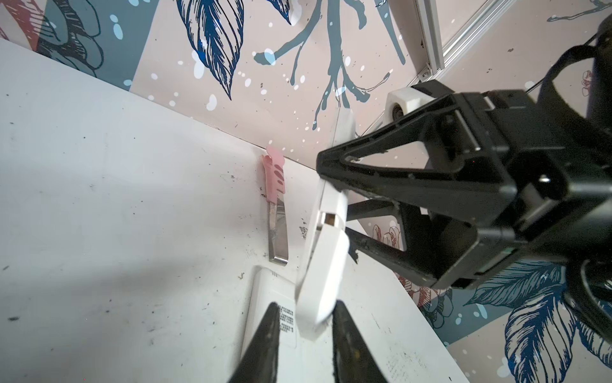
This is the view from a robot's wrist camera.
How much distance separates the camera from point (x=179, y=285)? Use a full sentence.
In camera coordinates, point (x=179, y=285) has a depth of 17.2 cm.
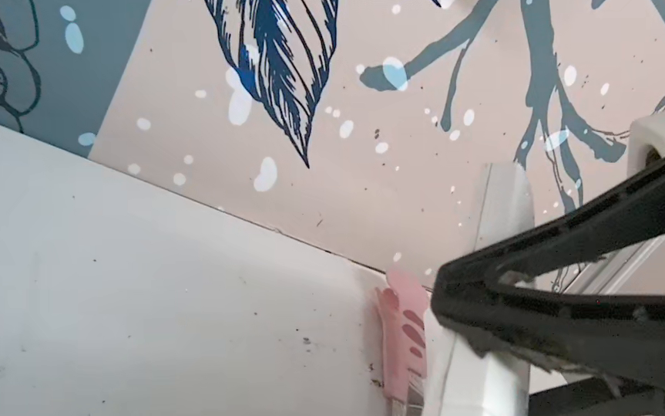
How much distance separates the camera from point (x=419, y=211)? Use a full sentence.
In camera coordinates, point (x=419, y=211) has a depth of 53.5 cm.
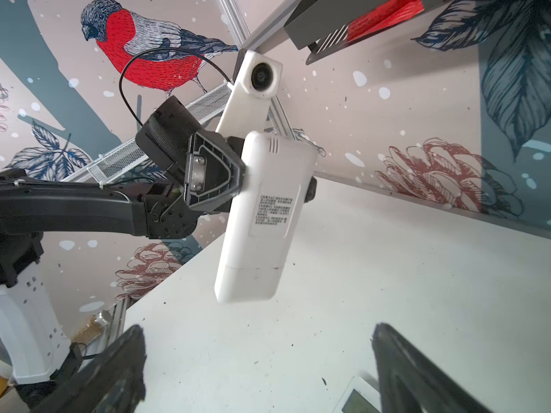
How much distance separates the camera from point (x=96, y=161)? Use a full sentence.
In camera coordinates, point (x=96, y=161) has a depth of 57.9 cm.
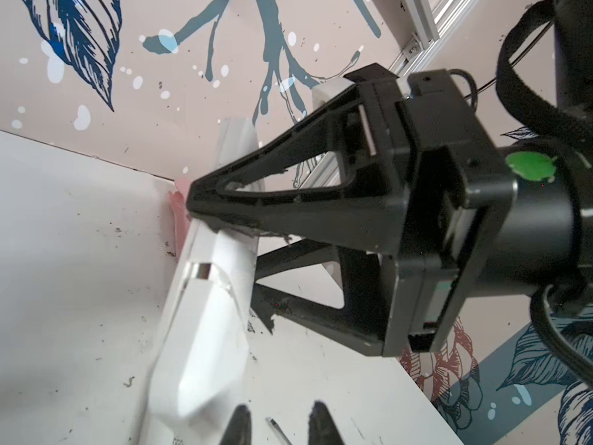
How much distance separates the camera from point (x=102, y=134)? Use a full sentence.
In camera coordinates, point (x=102, y=134) has a depth of 40.7 cm.
